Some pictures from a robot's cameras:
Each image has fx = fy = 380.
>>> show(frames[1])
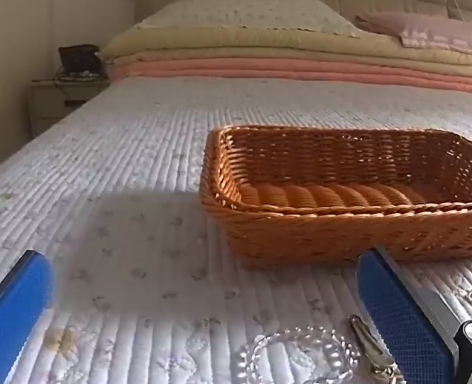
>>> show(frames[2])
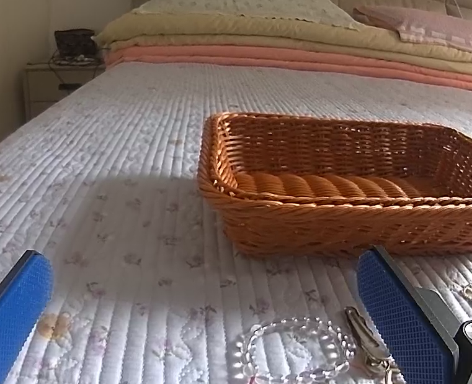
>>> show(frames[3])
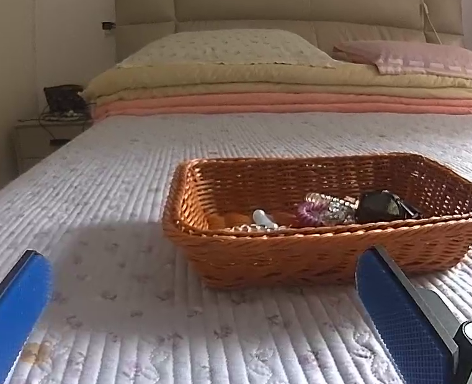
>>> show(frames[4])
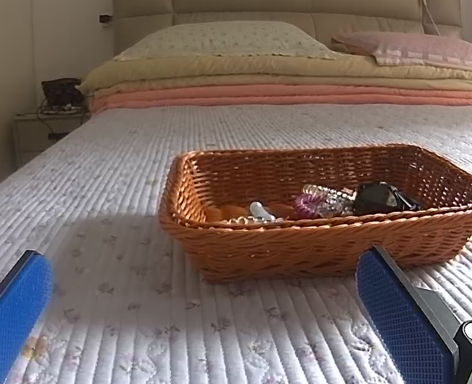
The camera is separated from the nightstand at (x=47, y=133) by 1570 mm.
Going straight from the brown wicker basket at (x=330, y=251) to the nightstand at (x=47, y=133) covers 1616 mm.
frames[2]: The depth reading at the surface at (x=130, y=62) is 1088 mm.
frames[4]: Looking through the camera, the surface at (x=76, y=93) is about 1763 mm away.
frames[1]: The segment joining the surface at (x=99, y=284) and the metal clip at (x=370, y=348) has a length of 181 mm.
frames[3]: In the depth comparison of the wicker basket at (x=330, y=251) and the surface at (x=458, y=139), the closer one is the wicker basket at (x=330, y=251).
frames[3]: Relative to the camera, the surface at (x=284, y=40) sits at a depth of 1239 mm.
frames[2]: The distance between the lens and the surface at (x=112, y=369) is 176 mm.
